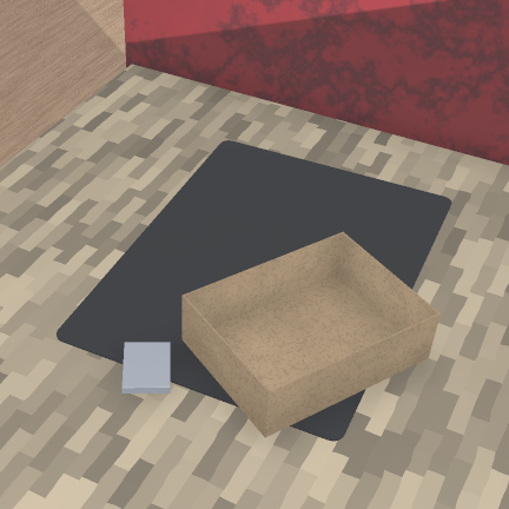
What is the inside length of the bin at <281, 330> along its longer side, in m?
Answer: 0.226
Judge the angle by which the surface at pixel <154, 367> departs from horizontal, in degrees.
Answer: 0
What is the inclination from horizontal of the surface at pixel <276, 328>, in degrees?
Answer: 0
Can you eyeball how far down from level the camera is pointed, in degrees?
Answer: 39
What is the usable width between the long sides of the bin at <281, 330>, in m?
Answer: 0.168
